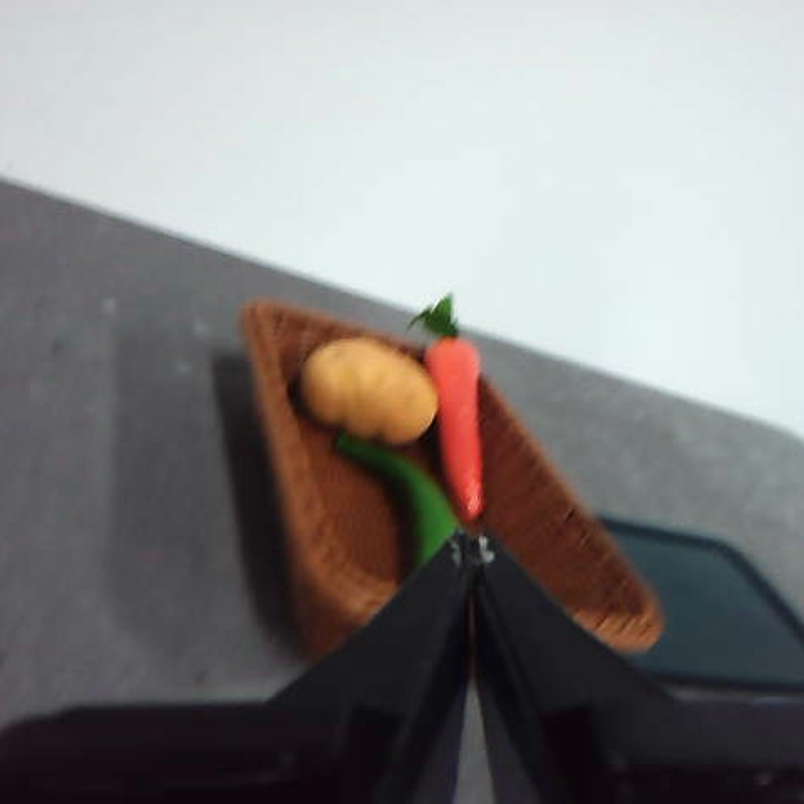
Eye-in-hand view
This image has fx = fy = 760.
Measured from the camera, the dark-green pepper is forty-four centimetres away.
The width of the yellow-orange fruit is seven centimetres.
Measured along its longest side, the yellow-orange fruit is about nine centimetres.
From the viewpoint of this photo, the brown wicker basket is forty-six centimetres away.
